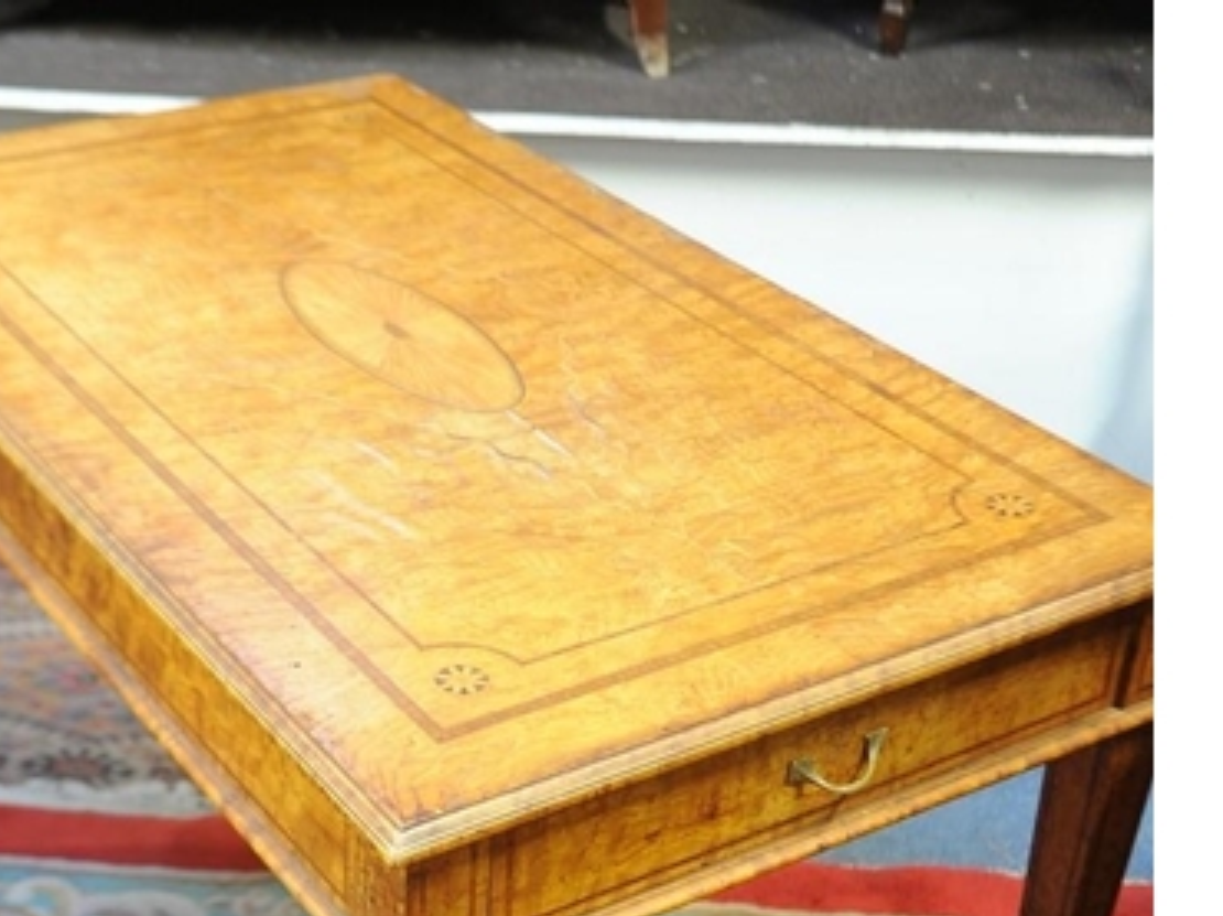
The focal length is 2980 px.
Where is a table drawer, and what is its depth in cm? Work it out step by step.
Location: (788, 788)
Edges: (490, 901), (1132, 656)
Apparent size = √((1132 - 490)² + (901 - 656)²) = 687 px
Physical size ≈ 47.0 cm
Depth = focal length · physical size / apparent size = 2980 · 47.0 / 687 = 203.9 cm
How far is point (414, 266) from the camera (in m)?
2.49
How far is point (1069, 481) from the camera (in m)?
2.20
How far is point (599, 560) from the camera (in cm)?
209.6
